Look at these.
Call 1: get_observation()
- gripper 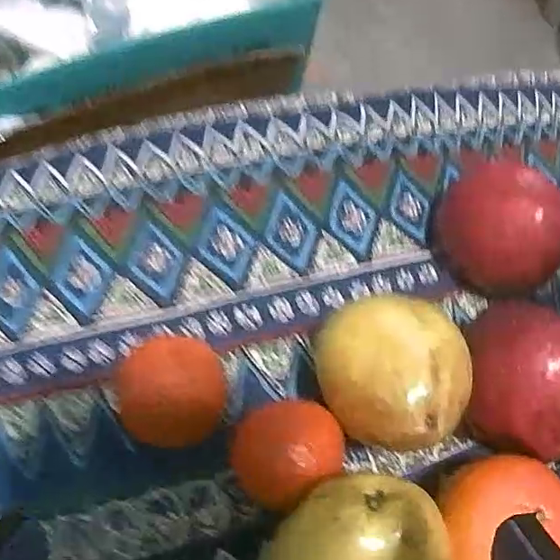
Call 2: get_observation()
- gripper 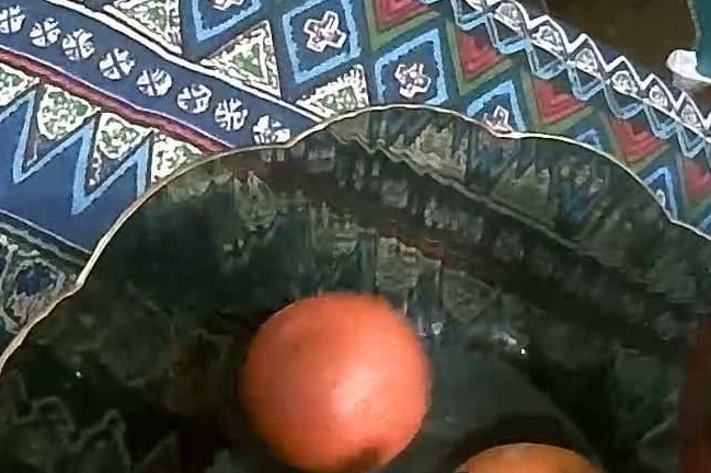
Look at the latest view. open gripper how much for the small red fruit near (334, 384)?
44mm
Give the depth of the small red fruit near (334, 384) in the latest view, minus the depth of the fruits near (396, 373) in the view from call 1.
-52mm
